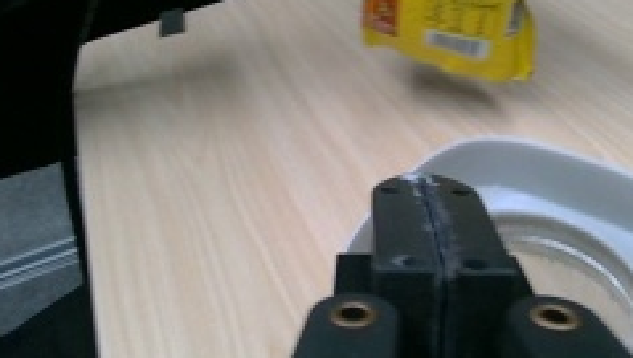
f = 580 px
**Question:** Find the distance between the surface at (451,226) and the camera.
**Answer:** Approx. 8.9 cm.

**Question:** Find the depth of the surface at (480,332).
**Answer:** Approx. 7.6 cm.

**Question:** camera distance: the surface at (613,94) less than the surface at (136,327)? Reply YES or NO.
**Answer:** NO.

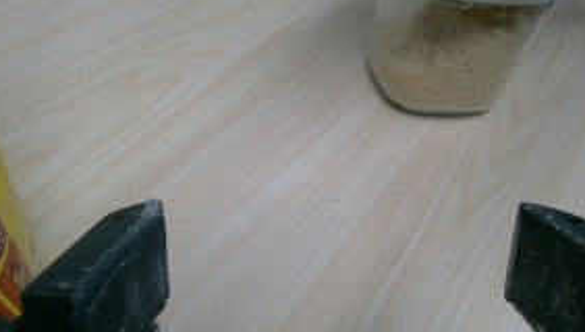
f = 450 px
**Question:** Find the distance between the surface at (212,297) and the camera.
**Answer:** Approx. 16.8 cm.

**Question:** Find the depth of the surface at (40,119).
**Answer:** Approx. 22.4 cm.

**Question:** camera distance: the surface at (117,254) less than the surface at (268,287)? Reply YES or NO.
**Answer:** YES.

